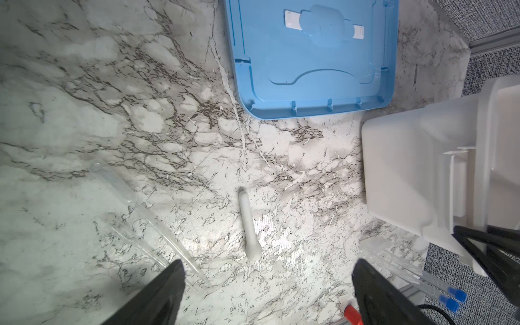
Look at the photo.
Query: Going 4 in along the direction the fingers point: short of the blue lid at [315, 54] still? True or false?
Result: True.
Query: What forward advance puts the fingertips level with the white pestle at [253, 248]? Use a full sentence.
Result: The along-axis distance from the fingertips to the white pestle at [253, 248] works out to 12.3 cm.
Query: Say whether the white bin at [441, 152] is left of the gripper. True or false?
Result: False.
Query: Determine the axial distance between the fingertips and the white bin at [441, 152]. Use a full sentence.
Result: Along where the gripper points, the separation between its tips and the white bin at [441, 152] is 16.6 cm.
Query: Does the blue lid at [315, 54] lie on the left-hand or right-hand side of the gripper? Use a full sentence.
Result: From the hand's current position, the blue lid at [315, 54] is to the right.
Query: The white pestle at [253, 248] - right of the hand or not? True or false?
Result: False.
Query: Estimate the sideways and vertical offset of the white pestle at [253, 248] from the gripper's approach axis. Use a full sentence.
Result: In the end effector's frame, pointing the fingers straight at the white pestle at [253, 248] calls for a shift of 1.7 cm to the left and 12.8 cm down.
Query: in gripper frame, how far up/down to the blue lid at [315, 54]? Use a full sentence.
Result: In the gripper's frame, the vertical correction needed to align with the blue lid at [315, 54] is 10.7 cm up.
